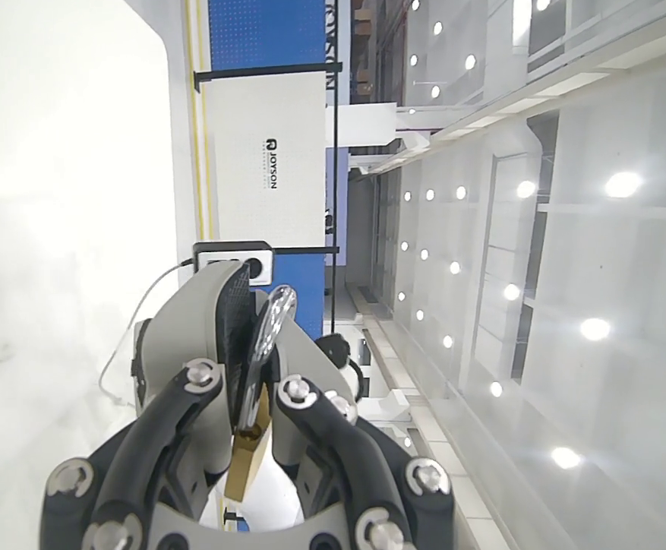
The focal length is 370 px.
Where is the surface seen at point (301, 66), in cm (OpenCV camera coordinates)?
(-23.5, -154.2, 276.2)

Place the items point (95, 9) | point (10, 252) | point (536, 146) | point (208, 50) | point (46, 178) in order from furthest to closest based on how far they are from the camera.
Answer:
point (536, 146) > point (208, 50) > point (95, 9) > point (46, 178) > point (10, 252)

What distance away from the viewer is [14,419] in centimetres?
22.6

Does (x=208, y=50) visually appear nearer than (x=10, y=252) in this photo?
No

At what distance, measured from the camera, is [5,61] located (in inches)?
8.55

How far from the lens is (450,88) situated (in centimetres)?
705.4

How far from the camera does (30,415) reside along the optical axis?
0.24 metres

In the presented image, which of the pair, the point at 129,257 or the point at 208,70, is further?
the point at 208,70

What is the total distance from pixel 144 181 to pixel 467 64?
25.013 ft

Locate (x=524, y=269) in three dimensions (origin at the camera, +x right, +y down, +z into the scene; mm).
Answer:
(2932, -74, 6261)

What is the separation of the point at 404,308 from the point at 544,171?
12.757 ft

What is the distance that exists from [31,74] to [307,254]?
2.94 m

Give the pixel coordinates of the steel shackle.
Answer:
[275,313]

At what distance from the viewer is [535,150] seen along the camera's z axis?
6059mm

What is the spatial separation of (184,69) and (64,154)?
279.0 centimetres

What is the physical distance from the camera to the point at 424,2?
7.70 m

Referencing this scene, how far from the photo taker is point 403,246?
878.9 cm

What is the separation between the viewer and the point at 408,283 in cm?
885.4
